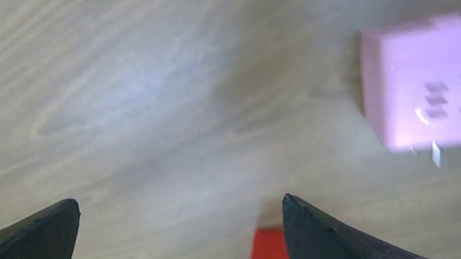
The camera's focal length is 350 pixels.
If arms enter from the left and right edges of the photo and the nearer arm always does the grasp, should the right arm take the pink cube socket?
Yes
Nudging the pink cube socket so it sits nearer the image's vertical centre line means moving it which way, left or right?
Left
